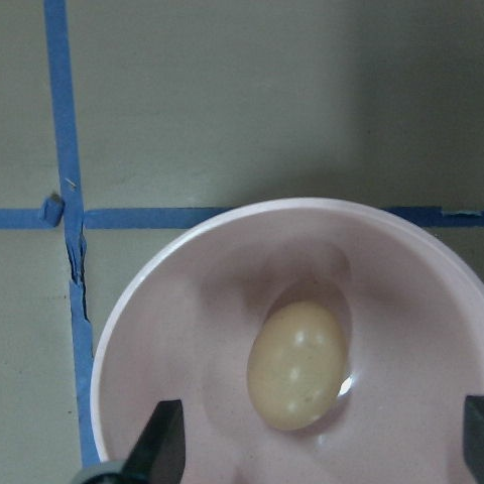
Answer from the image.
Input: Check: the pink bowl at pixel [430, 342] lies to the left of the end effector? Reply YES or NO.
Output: NO
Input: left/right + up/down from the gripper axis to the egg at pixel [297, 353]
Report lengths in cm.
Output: left 0.7; up 0.8
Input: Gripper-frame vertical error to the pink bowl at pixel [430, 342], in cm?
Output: up 1.2
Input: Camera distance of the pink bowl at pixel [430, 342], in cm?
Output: 19.8
